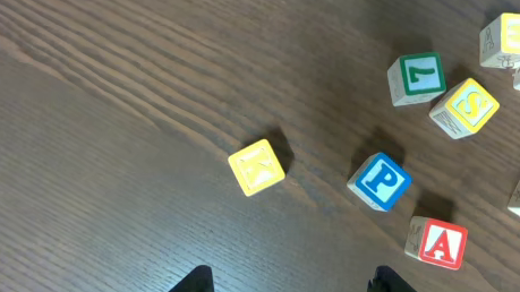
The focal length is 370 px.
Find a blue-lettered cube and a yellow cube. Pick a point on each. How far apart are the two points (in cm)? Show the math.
Blue-lettered cube: at (381, 181), depth ≈ 25.1 cm
Yellow cube: at (255, 164), depth ≈ 25.0 cm
Difference across the image ≈ 8.6 cm
Depth difference = 25.1 - 25.0 = 0.1 cm
Distance = √(difference across the image² + depth difference²) = √(8.6² + 0.1²) = 8.6 cm
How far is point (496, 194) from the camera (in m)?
0.283
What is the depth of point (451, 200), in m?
0.281
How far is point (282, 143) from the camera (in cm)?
28.2
